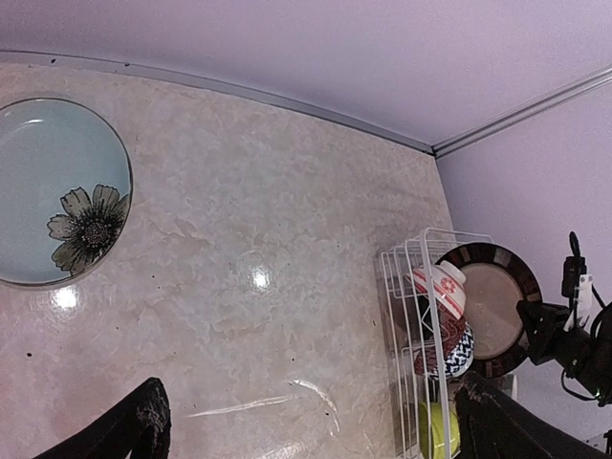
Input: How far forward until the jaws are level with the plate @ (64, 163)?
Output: 225 mm
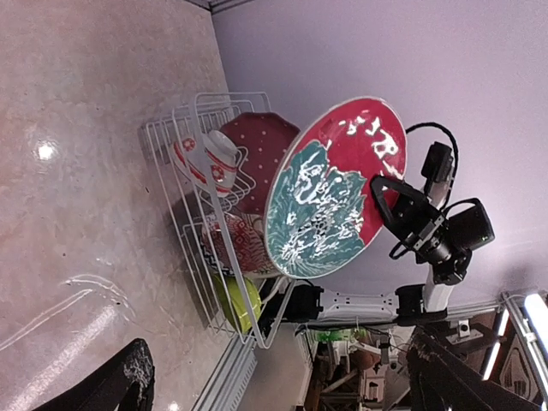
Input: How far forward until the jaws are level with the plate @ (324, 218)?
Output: 230 mm
